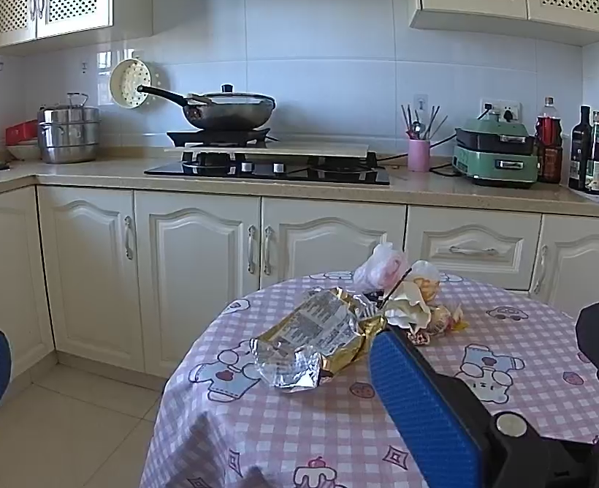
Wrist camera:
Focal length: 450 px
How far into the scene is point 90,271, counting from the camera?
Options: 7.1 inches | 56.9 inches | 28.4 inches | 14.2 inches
56.9 inches
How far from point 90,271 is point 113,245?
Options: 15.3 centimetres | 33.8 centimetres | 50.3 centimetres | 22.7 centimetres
15.3 centimetres
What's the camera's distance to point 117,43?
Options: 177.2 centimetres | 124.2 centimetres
177.2 centimetres
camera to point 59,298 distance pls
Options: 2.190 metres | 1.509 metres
1.509 metres
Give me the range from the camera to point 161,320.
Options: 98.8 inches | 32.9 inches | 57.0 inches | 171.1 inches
57.0 inches
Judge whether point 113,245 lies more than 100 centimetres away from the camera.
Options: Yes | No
Yes
